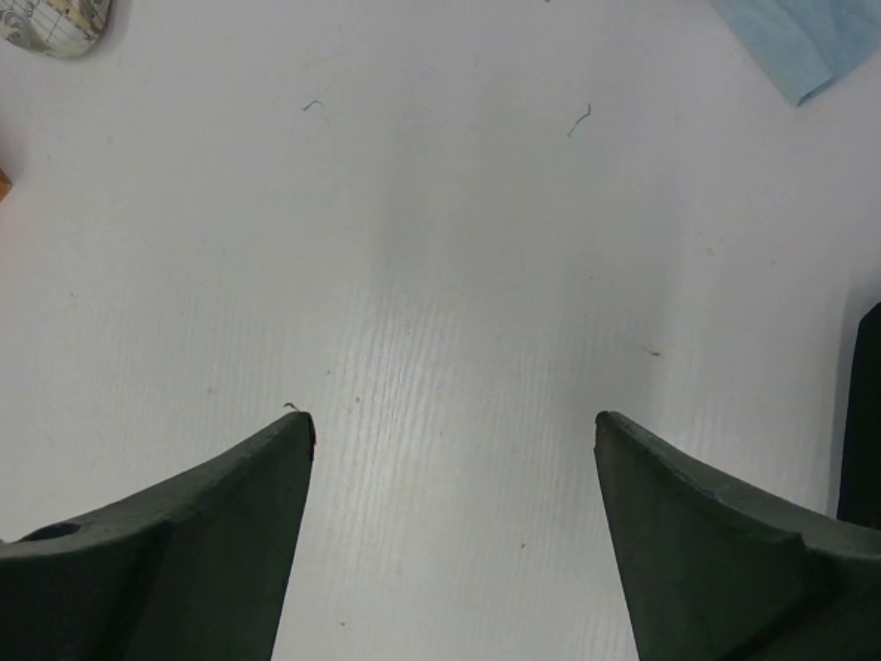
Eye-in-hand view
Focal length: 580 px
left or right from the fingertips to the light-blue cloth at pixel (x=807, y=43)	right
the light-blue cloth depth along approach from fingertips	0.163 m
